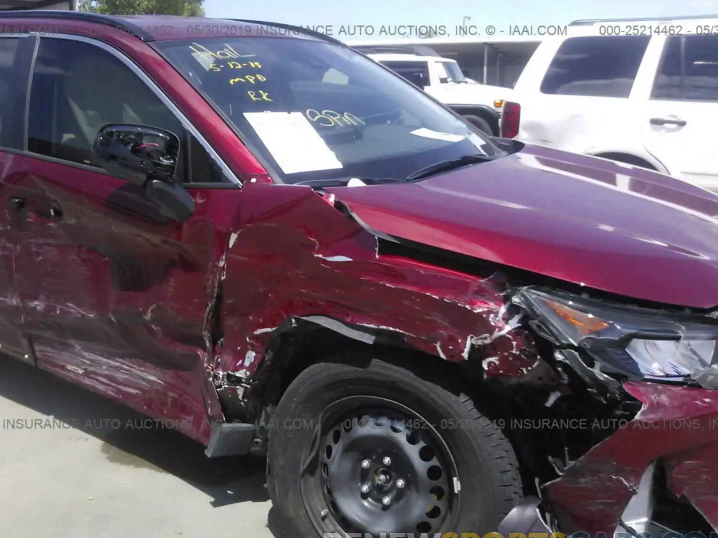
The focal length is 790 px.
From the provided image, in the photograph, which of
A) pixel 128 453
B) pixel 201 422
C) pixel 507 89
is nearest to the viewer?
pixel 201 422

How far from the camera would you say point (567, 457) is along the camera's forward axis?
2165 mm

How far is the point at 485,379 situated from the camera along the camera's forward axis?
2.16m

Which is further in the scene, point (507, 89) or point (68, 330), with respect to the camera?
point (507, 89)

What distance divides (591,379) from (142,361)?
1.74 metres

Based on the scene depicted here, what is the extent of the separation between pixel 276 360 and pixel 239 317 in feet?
0.64

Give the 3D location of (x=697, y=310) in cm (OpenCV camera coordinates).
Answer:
(89, 11, 211)

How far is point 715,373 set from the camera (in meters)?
2.03

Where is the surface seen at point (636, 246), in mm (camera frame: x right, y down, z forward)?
(802, -67, 2305)

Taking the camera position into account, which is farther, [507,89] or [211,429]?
[507,89]

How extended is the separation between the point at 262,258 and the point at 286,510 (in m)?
0.86

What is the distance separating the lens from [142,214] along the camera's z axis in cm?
286

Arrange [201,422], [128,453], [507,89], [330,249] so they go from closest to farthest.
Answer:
[330,249], [201,422], [128,453], [507,89]

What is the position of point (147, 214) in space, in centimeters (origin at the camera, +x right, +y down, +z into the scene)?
(-77, -20, 284)

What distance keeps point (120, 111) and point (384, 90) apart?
1221 mm

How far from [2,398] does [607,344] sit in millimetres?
3358

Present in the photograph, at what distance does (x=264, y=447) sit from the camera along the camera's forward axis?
278 cm

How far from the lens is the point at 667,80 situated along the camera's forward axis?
6375 millimetres

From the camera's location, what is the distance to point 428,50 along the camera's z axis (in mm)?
18893

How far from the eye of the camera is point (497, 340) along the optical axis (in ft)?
6.96

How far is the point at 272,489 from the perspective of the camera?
268 centimetres

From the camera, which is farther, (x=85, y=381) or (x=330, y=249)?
(x=85, y=381)

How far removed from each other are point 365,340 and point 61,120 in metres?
1.84
